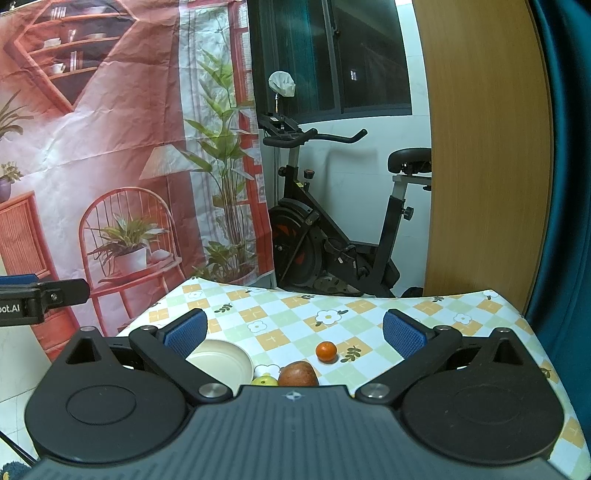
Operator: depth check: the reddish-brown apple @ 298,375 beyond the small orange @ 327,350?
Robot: no
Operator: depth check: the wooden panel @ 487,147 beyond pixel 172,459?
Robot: yes
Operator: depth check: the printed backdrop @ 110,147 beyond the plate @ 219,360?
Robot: yes
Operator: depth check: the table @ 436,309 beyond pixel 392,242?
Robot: no
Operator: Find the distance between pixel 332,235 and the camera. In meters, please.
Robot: About 1.278 meters.
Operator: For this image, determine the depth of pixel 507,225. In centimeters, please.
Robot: Estimated at 49.3 centimeters.
